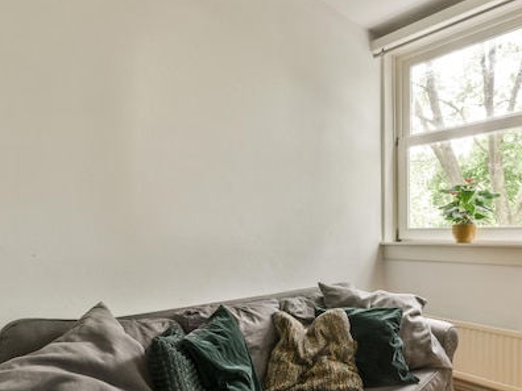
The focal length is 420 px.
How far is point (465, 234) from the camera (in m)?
2.858
